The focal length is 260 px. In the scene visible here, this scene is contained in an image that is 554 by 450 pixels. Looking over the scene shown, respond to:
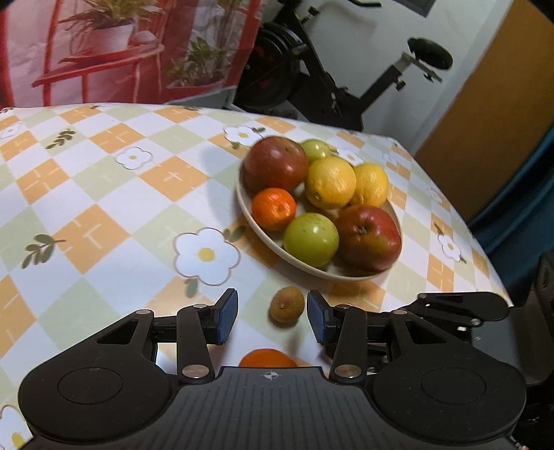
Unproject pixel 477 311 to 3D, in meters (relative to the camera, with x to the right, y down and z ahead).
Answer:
(0.165, 0.062, 0.152)

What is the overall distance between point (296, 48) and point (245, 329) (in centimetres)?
121.7

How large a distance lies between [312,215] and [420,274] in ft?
0.582

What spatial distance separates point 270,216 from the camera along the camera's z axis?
220 mm

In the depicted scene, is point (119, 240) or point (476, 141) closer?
point (119, 240)

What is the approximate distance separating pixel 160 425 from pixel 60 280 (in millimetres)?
181

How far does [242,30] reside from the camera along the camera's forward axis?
85.4 centimetres

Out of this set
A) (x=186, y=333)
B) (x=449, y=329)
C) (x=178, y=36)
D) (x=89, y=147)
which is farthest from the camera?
(x=178, y=36)

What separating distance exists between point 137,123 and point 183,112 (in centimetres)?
7.7

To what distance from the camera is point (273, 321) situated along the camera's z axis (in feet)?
0.638

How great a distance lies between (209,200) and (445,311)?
237mm

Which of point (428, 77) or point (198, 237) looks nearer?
point (198, 237)

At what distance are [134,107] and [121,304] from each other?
30.2cm

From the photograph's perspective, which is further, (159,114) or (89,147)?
(159,114)

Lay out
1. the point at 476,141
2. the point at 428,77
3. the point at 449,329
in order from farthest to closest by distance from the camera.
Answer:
the point at 428,77
the point at 476,141
the point at 449,329

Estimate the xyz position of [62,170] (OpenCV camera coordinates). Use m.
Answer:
(-0.228, -0.070, 0.207)

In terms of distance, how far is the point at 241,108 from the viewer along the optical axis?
129.5 centimetres

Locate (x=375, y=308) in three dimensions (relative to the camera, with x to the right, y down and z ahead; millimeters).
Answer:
(101, 72, 231)

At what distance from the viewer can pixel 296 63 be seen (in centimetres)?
103.6

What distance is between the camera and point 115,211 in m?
0.205

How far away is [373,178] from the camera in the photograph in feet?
0.900

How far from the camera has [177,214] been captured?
22.6cm

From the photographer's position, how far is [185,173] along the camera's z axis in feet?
0.857
